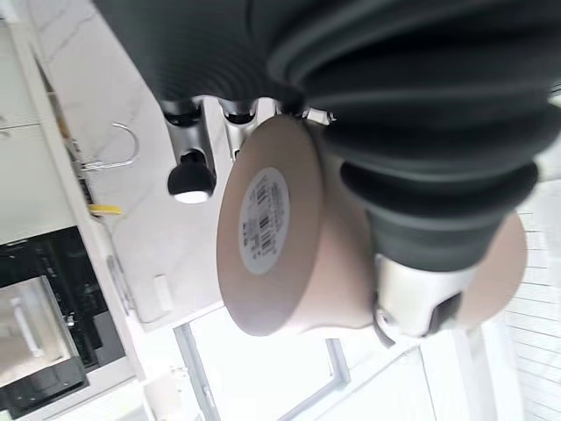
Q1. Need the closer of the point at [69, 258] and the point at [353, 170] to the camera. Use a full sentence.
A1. Between the point at [69, 258] and the point at [353, 170], the one that comes first in depth is the point at [353, 170].

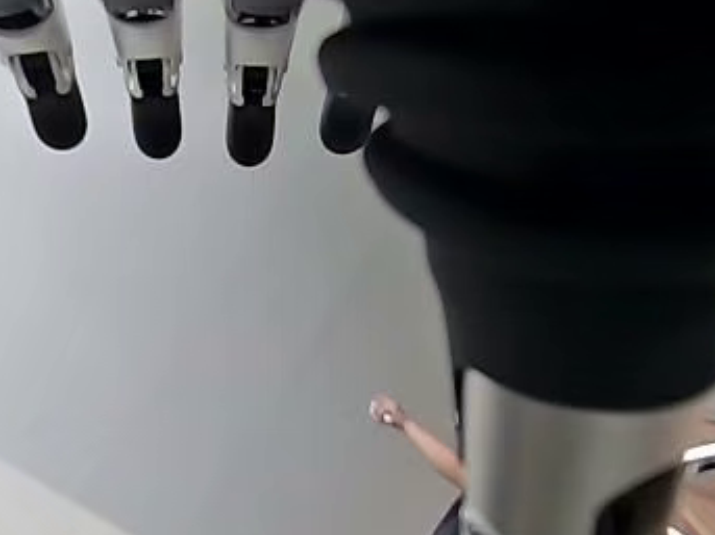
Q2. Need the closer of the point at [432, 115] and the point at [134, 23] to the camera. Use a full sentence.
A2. Between the point at [432, 115] and the point at [134, 23], the one that comes first in depth is the point at [432, 115].

